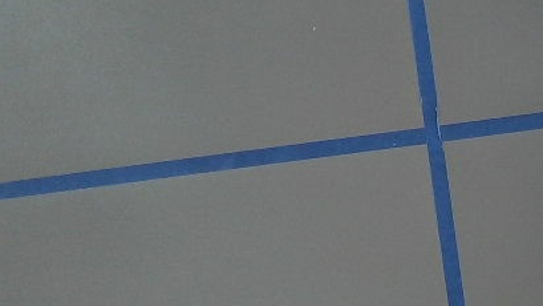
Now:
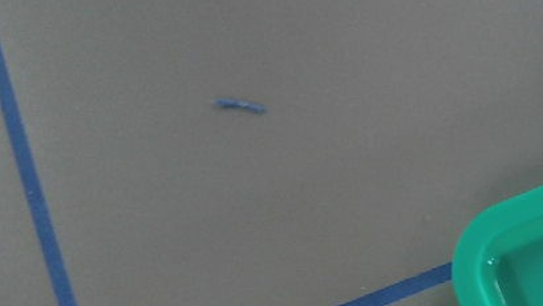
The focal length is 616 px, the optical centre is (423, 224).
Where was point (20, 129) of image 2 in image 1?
out of view
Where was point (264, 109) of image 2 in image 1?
out of view
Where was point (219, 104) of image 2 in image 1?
out of view
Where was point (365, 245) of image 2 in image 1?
out of view
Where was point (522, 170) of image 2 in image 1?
out of view
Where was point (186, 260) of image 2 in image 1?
[539, 21]
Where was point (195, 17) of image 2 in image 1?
out of view
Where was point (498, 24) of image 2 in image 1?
out of view
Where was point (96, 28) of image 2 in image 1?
out of view
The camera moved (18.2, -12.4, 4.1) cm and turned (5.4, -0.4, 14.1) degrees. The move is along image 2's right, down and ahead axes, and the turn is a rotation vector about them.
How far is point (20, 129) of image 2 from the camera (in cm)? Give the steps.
Same point in image 1: out of view, so can't triangulate
Estimated depth ~ 36.3 cm
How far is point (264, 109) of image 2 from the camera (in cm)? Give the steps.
Same point in image 1: out of view, so can't triangulate
Estimated depth ~ 36.1 cm
